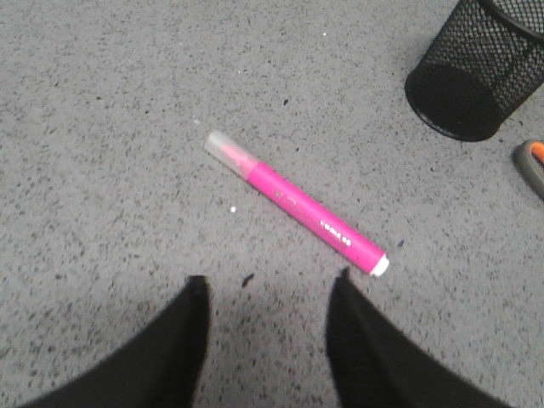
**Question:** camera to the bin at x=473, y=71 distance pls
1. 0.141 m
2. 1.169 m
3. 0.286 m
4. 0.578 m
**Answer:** 3.

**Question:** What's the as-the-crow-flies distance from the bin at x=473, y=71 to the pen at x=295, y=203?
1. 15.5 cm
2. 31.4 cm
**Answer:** 1.

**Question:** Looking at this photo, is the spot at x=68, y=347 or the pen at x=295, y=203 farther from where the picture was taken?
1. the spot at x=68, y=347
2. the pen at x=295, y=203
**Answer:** 2.

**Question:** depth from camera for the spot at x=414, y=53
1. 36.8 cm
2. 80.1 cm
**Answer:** 1.

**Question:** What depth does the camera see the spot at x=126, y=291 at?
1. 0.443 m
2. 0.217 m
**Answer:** 2.

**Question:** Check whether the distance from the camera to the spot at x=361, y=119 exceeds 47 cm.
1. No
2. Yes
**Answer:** 1.

